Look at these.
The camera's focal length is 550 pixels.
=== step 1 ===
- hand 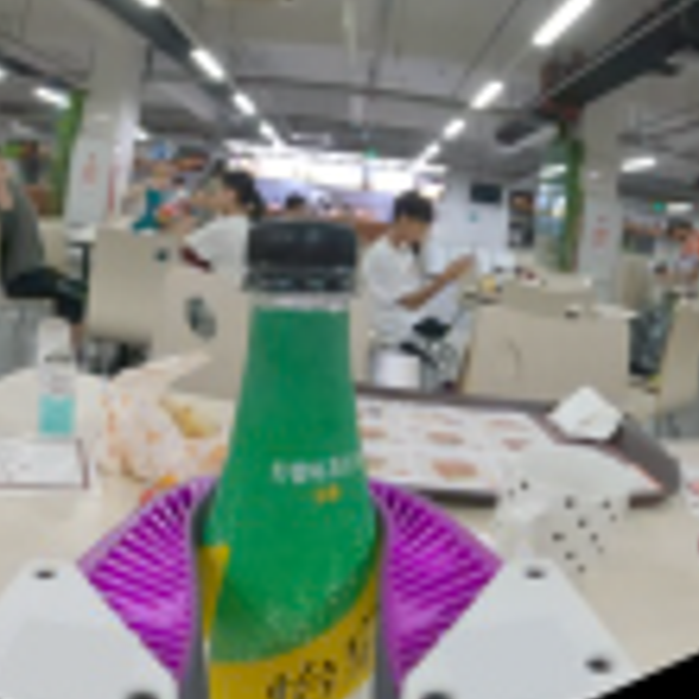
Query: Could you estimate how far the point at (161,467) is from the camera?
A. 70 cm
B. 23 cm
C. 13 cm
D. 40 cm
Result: D
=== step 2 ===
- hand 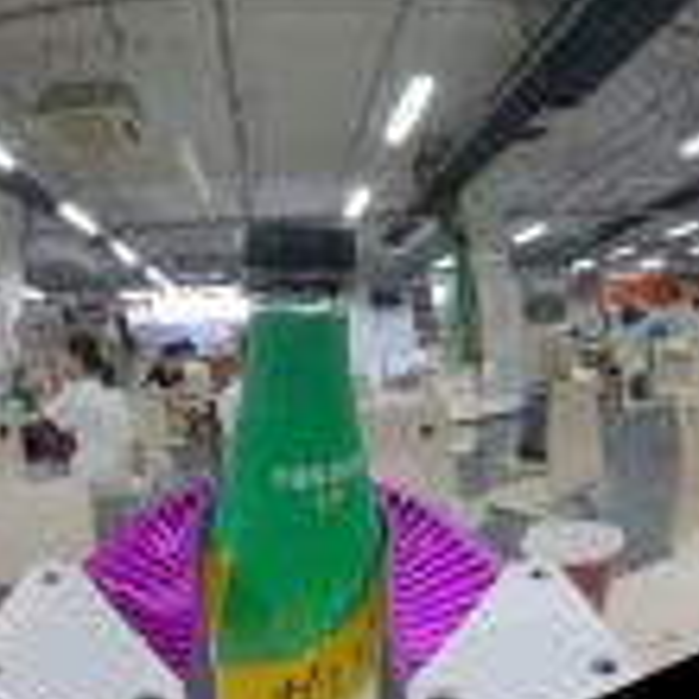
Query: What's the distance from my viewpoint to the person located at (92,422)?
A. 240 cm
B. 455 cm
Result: A
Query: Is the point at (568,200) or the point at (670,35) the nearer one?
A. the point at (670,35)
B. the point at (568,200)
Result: A
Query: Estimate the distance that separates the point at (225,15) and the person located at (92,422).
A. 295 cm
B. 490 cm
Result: A
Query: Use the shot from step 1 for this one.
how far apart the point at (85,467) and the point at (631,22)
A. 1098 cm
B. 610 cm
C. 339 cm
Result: B
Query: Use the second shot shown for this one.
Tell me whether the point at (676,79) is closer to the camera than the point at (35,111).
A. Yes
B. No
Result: B
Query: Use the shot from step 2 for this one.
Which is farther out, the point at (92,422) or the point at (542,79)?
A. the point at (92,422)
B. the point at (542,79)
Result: B
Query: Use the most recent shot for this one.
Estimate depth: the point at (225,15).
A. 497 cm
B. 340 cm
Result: B
